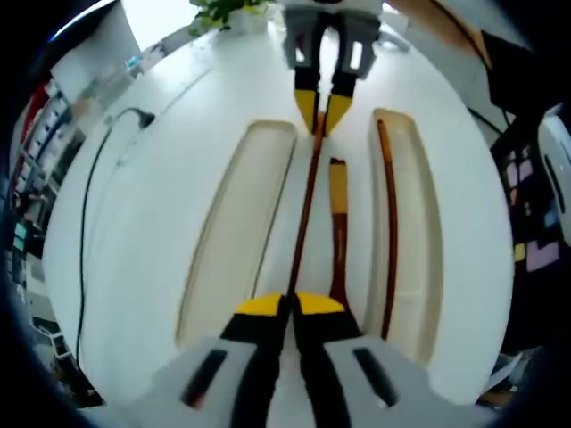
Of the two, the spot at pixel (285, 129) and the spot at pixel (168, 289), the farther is the spot at pixel (285, 129).
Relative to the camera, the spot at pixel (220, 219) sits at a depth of 0.147m.
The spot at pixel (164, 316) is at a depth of 0.115m.
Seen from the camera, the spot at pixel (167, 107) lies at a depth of 0.250m.
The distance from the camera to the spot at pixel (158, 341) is 0.105m.
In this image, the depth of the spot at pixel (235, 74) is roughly 0.266m.
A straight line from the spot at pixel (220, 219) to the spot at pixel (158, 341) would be 0.133m long.
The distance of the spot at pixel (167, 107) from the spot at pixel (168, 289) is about 0.315m.
